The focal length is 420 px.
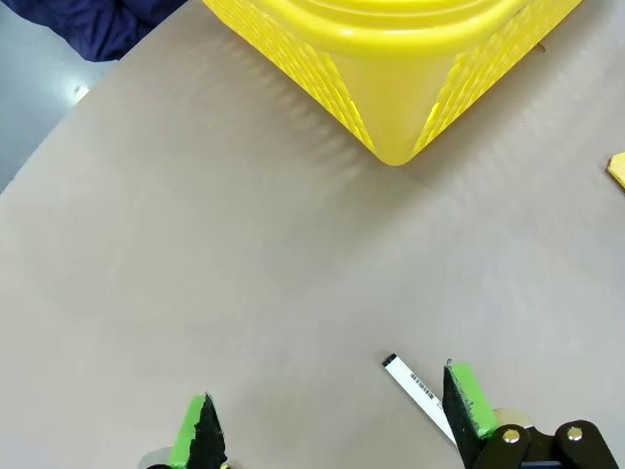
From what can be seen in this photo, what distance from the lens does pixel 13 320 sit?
11.16 inches

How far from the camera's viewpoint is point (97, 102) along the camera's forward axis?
30.3 cm

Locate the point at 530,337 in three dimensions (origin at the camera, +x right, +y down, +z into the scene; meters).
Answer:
(0.132, 0.061, 0.223)

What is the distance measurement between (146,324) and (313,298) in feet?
0.38

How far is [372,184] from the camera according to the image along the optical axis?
0.834 ft

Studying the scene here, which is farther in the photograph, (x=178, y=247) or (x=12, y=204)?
(x=12, y=204)

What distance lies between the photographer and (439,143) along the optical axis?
0.25 metres

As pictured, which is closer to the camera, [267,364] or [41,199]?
[267,364]

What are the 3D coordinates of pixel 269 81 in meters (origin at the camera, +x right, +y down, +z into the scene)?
(-0.030, -0.108, 0.279)

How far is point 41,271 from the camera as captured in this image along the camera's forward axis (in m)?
0.28

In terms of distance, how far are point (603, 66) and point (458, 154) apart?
151 mm

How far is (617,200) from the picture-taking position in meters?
0.23

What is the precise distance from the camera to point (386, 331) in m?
0.24

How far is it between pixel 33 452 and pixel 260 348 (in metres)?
0.23

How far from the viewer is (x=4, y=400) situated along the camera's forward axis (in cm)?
27.3

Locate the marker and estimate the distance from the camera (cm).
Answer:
[419, 398], 22.5 cm

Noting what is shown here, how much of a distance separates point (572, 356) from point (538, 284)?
5.2 cm
